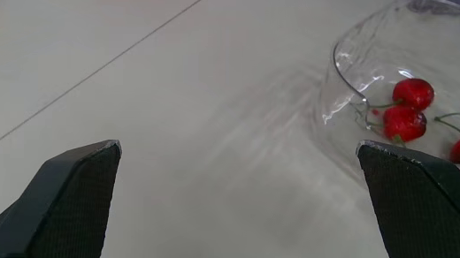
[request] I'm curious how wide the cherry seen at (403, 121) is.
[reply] I'd estimate 3.1 centimeters.
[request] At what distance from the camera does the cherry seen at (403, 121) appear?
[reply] Its depth is about 27.0 centimeters.
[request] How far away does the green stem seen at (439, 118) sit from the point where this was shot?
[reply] Looks like 29.3 centimeters.
